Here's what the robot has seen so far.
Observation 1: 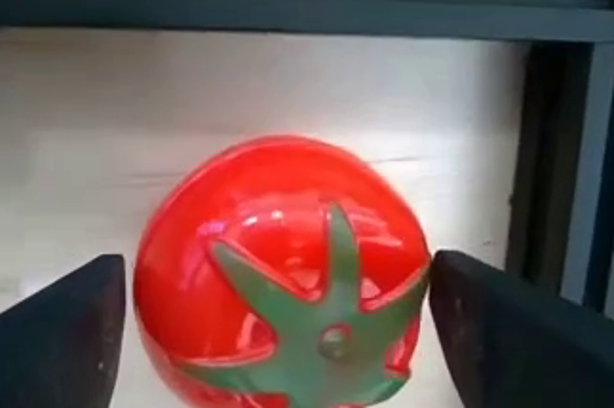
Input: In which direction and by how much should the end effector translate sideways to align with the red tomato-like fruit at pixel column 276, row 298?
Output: 0.4 cm left.
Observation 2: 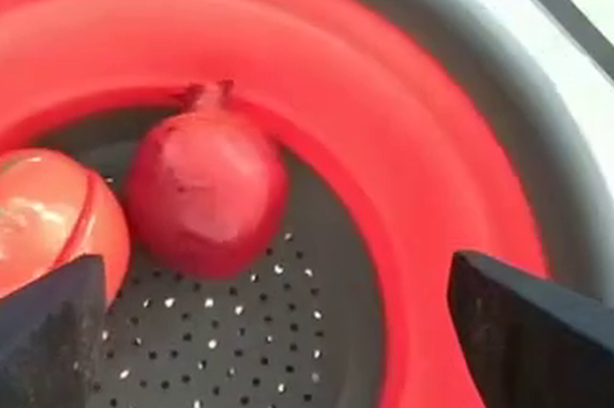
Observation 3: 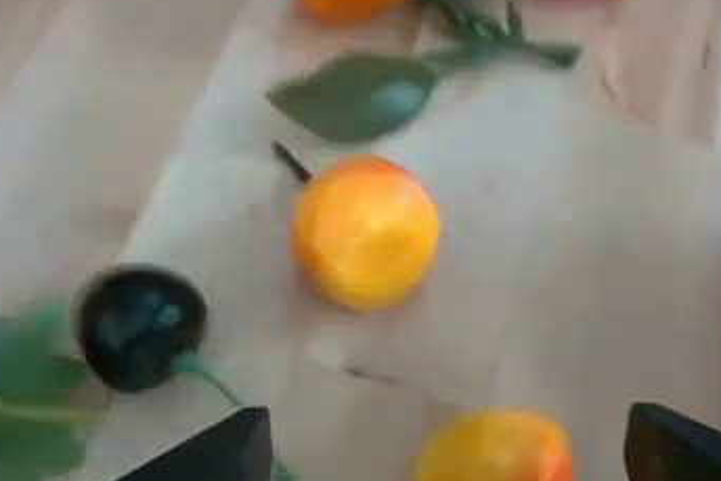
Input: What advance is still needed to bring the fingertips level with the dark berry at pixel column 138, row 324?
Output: About 2.3 cm.
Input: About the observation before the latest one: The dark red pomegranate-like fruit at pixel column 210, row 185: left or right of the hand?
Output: Left.
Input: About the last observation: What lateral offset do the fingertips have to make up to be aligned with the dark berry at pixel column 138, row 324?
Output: 5.9 cm left.
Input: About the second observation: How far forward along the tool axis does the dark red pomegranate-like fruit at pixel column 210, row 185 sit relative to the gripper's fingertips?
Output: About 5.5 cm.
